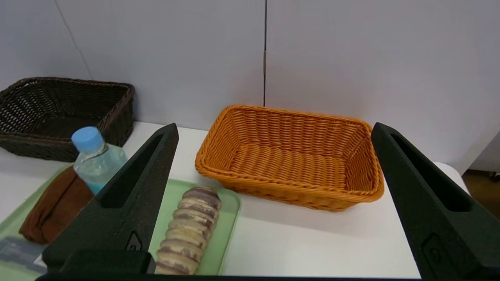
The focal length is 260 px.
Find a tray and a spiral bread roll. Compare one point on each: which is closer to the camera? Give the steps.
Tray: pixel (174, 195), depth ≈ 46.3 cm
Spiral bread roll: pixel (193, 223), depth ≈ 37.3 cm
Depths: 37.3 < 46.3
Answer: spiral bread roll
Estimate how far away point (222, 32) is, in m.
0.440
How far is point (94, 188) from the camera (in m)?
0.355
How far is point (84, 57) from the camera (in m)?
0.539
